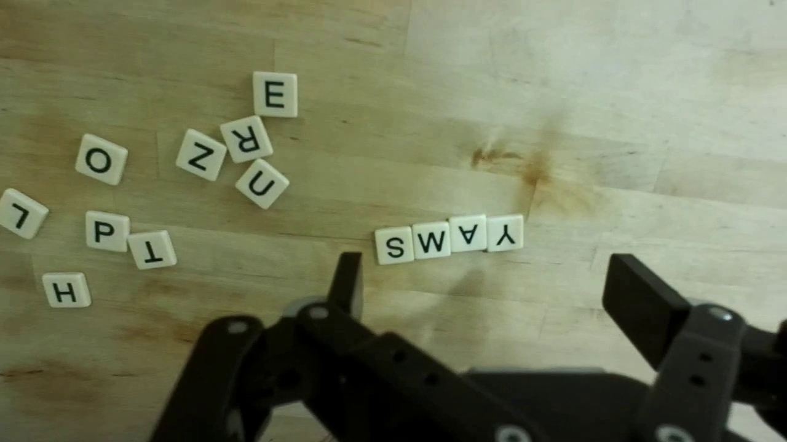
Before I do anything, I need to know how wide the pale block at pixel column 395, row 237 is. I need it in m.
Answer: 0.018
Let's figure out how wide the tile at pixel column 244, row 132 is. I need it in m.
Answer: 0.019
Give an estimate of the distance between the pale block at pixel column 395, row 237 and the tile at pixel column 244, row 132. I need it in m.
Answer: 0.087
